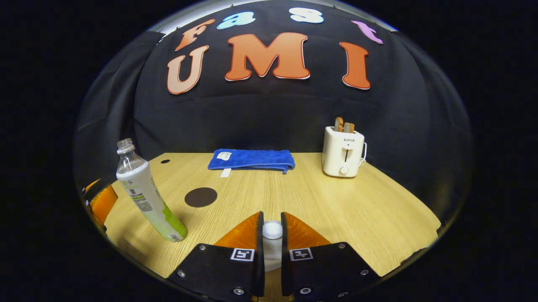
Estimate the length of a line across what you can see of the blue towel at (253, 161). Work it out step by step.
Physical span ≈ 32.4 cm
Opposite edges: (211, 160), (294, 162)
Apparent span = √((294 - 211)² + (162 - 160)²) = 83 px
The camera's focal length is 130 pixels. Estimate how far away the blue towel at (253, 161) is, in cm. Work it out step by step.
Distance = focal length · physical span / apparent span = 130 · 32.4 / 83 = 50.7 cm
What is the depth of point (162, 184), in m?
0.33
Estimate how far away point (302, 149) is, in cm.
63.6
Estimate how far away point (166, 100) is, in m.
0.51
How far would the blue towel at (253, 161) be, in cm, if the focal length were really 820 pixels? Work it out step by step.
Distance = focal length · physical span / apparent span = 820 · 32.4 / 83 = 320.1 cm
